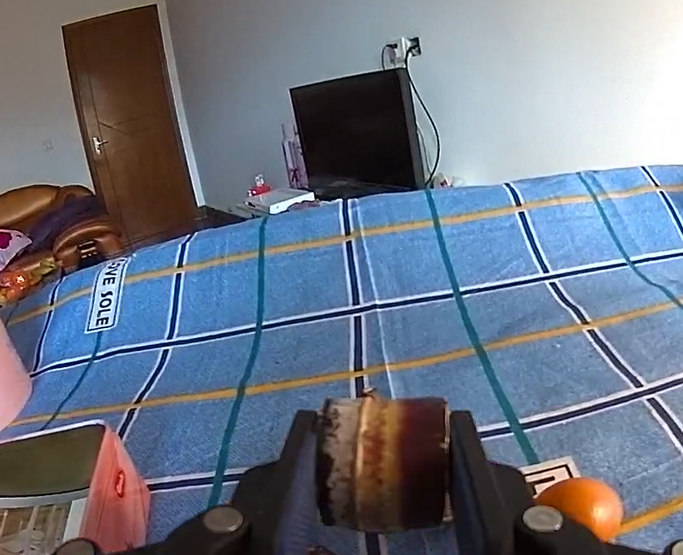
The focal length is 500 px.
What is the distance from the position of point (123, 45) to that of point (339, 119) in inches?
119.40

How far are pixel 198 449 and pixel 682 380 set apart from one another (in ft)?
0.925

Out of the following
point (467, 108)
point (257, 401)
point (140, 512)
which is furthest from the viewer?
point (467, 108)

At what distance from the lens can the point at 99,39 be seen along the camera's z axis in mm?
3611

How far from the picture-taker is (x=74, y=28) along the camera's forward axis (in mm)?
3455

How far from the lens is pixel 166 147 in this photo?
423.3 centimetres

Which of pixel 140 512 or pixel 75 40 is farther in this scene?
pixel 75 40

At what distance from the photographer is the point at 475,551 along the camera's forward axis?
73 millimetres

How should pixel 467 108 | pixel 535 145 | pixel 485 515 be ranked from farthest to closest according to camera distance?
pixel 467 108 > pixel 535 145 > pixel 485 515

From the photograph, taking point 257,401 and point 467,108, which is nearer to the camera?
point 257,401

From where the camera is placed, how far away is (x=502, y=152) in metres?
1.520

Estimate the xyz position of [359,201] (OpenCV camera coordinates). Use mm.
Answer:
(16, -72, 464)

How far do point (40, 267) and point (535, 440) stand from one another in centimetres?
306.7

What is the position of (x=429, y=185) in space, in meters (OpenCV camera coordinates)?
(0.324, -0.345, 1.801)

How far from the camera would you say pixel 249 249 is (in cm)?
44.1

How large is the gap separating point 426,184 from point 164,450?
5.476 feet

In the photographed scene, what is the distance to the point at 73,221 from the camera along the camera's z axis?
3141 mm

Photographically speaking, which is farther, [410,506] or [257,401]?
[257,401]

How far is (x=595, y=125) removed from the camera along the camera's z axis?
120.2 cm

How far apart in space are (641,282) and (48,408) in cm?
48.6

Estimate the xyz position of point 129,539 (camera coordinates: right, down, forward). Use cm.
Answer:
(-10.0, 11.7, 18.9)

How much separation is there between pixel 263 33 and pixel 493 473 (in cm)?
289.7

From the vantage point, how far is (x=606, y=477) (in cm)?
18.7
